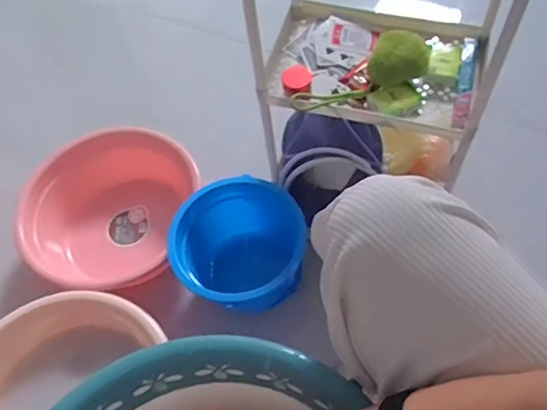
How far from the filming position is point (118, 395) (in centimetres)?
47.5

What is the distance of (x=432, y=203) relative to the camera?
36.8 centimetres

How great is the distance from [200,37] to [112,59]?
359 millimetres

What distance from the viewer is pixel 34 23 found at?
1892 millimetres

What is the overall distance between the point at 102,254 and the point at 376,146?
52.6cm

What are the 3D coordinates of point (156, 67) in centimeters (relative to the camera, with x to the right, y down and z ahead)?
(-49.5, -58.3, 223.7)

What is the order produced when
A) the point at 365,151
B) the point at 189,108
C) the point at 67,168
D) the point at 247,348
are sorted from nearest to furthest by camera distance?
the point at 247,348 < the point at 365,151 < the point at 67,168 < the point at 189,108

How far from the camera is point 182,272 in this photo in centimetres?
77.1

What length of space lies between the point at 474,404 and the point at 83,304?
638 mm

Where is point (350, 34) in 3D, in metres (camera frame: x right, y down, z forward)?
(0.118, -0.261, 0.786)

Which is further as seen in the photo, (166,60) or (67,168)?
(166,60)

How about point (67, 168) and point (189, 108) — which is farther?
point (189, 108)

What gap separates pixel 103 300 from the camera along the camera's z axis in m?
0.783

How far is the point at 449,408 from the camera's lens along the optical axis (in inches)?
12.68

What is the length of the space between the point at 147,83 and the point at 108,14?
0.302 m

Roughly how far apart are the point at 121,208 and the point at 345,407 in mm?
672

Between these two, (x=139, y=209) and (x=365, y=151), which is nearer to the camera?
(x=365, y=151)

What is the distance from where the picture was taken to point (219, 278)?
87.2 centimetres

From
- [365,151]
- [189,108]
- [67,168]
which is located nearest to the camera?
[365,151]

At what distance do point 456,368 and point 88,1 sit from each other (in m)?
1.991

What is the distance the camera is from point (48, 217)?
0.962 m

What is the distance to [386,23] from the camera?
0.809 metres

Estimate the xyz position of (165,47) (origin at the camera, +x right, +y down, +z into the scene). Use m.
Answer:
(-0.458, -0.672, 2.251)
